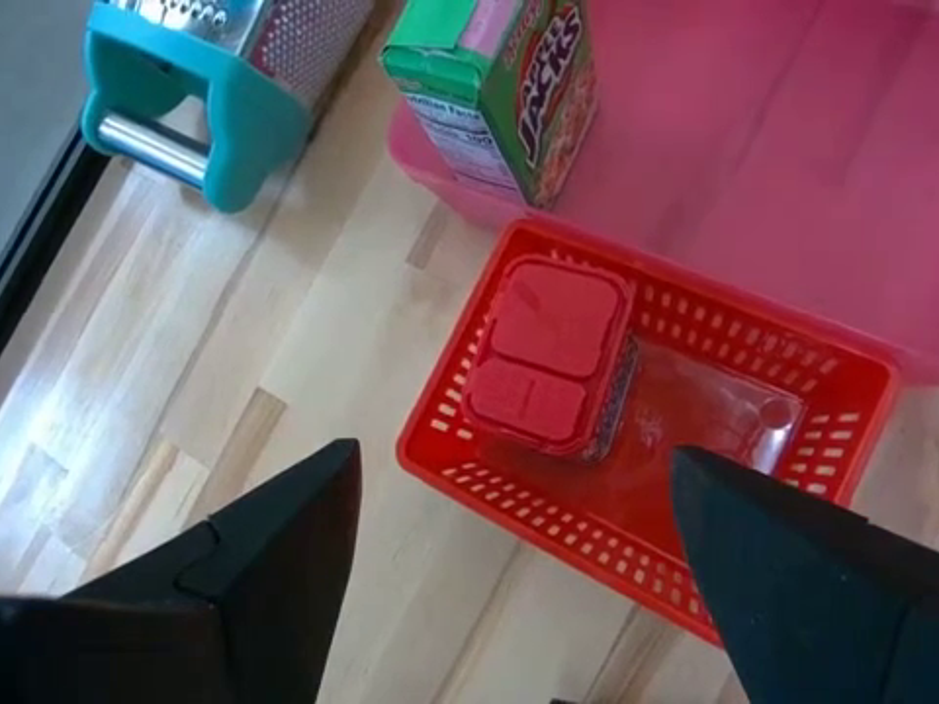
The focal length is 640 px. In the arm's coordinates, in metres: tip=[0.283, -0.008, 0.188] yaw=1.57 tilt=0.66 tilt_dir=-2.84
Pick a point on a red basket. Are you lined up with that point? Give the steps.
Red basket: at (591, 511)
Spot straight below the gripper: (574, 510)
Offset right in the image ≈ 0.007 m
Offset up in the image ≈ -0.001 m
Image right, in the arm's axes = (cos(yaw), sin(yaw)) = (cos(1.57), sin(1.57)) = (0.001, 1.000)
Image up, in the arm's axes = (-sin(yaw), cos(yaw)) = (-1.000, 0.001)
Move = offset right * image right + offset up * image up = 0.007 * (0.001, 1.000) + (-0.001) * (-1.000, 0.001) = (0.001, 0.007) m
Goal = tip + move = (0.283, -0.008) + (0.001, 0.007) = (0.284, -0.001) m
Distance to move = sqrt(0.001^2 + 0.007^2) = 0.007 m
Lined up (within 0.02 m)? 0.007 < 0.02, so yes
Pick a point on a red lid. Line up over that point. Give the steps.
Red lid: at (556, 333)
Spot straight below the gripper: (574, 510)
Offset right in the image ≈ 0.001 m
Offset up in the image ≈ 0.056 m
Image right, in the arm's axes = (cos(yaw), sin(yaw)) = (cos(1.57), sin(1.57)) = (0.001, 1.000)
Image up, in the arm's axes = (-sin(yaw), cos(yaw)) = (-1.000, 0.001)
Move = offset right * image right + offset up * image up = 0.001 * (0.001, 1.000) + 0.056 * (-1.000, 0.001) = (-0.056, 0.001) m
Goal = tip + move = (0.283, -0.008) + (-0.056, 0.001) = (0.227, -0.007) m
Distance to move = sqrt((-0.056)^2 + 0.001^2) = 0.056 m
Lined up before the move (within 0.02 m)? 0.056 >= 0.02, so no
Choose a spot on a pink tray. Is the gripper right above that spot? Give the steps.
Pink tray: at (830, 155)
Spot straight below the gripper: (574, 510)
Offset right in the image ≈ 0.122 m
Offset up in the image ≈ 0.154 m
Image right, in the arm's axes = (cos(yaw), sin(yaw)) = (cos(1.57), sin(1.57)) = (0.001, 1.000)
Image up, in the arm's axes = (-sin(yaw), cos(yaw)) = (-1.000, 0.001)
Move = offset right * image right + offset up * image up = 0.122 * (0.001, 1.000) + 0.154 * (-1.000, 0.001) = (-0.154, 0.122) m
Goal = tip + move = (0.283, -0.008) + (-0.154, 0.122) = (0.129, 0.114) m
Distance to move = sqrt((-0.154)^2 + 0.122^2) = 0.196 m
Lined up (within 0.02 m)? 0.196 >= 0.02, so no
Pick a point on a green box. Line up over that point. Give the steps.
Green box: at (486, 59)
Spot straight below the gripper: (574, 510)
Offset right in the image ≈ -0.016 m
Offset up in the image ≈ 0.139 m
Image right, in the arm's axes = (cos(yaw), sin(yaw)) = (cos(1.57), sin(1.57)) = (0.001, 1.000)
Image up, in the arm's axes = (-sin(yaw), cos(yaw)) = (-1.000, 0.001)
Move = offset right * image right + offset up * image up = -0.016 * (0.001, 1.000) + 0.139 * (-1.000, 0.001) = (-0.139, -0.016) m
Goal = tip + move = (0.283, -0.008) + (-0.139, -0.016) = (0.144, -0.024) m
Distance to move = sqrt((-0.139)^2 + (-0.016)^2) = 0.140 m
Lined up before the move (within 0.02 m)? 0.140 >= 0.02, so no
